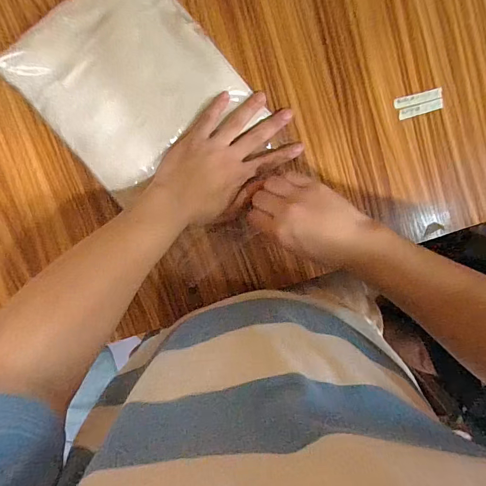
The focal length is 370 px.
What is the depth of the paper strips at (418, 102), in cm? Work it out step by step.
Opposite edges: (394, 108), (442, 95)
True size ≈ 6.4 cm
Size in the image = √((442 - 394)² + (108 - 95)²) = 50 px
Distance = focal length × true size / size in the image = 370 × 6.4 / 50 = 47.4 cm
